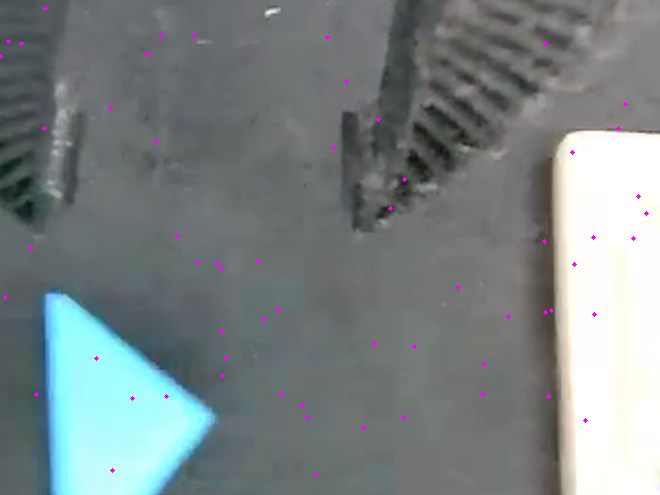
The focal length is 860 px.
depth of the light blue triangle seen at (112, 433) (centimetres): 14.3
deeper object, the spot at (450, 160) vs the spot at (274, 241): spot at (274, 241)
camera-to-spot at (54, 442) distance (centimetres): 14.8
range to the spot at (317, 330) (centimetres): 15.9
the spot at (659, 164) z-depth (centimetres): 16.7
